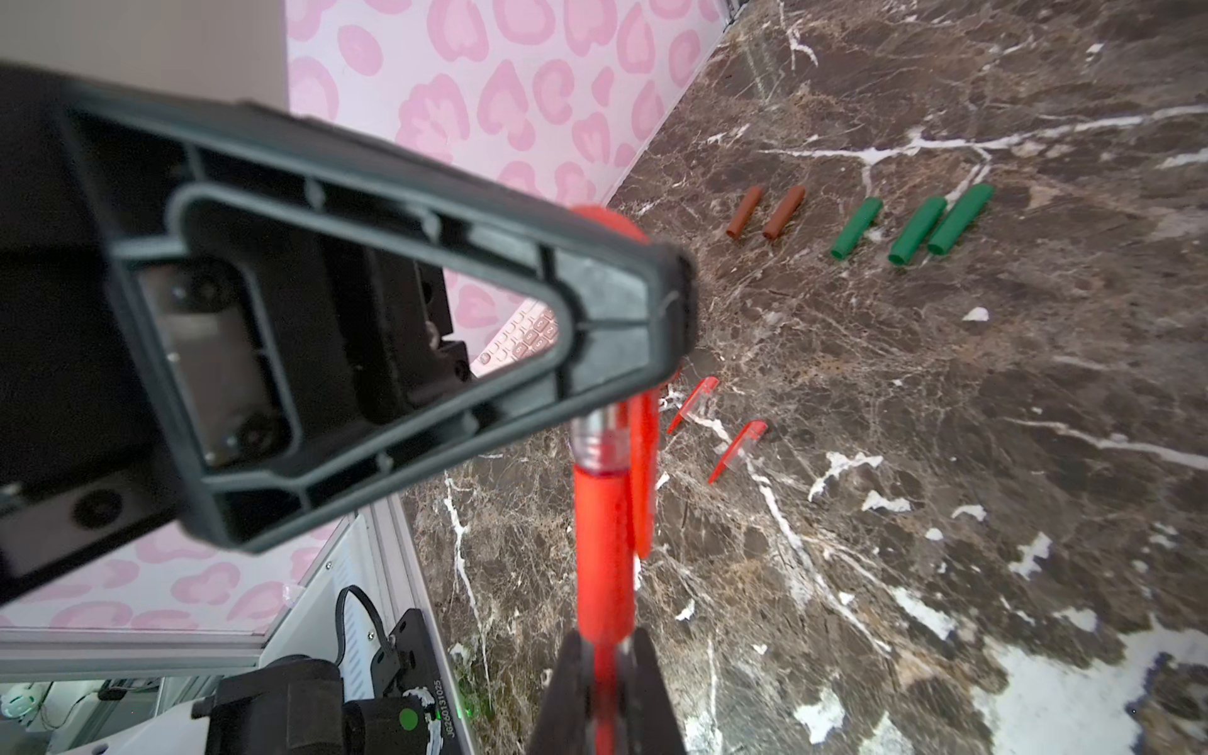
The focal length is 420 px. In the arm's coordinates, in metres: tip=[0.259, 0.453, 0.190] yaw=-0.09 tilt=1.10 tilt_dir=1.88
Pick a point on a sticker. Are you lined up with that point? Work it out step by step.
Sticker: at (409, 720)
Where the gripper would land if lowered vertically: (805, 618)
Error right in the picture: about -0.286 m
Error up in the picture: about -0.060 m
Picture right, in the arm's axes = (cos(yaw), sin(yaw)) = (cos(-0.09), sin(-0.09)) = (0.996, -0.090)
Picture up, in the arm's axes = (-sin(yaw), cos(yaw)) = (0.090, 0.996)
Move = error right * picture right + error up * picture up = -0.286 * (0.996, -0.090) + (-0.060) * (0.090, 0.996) = (-0.290, -0.034) m
Target = tip + move = (0.259, 0.453) + (-0.290, -0.034) = (-0.031, 0.419) m
Distance to move = sqrt((-0.290)^2 + (-0.034)^2) = 0.292 m
Lined up (within 0.02 m)? 0.292 >= 0.02, so no
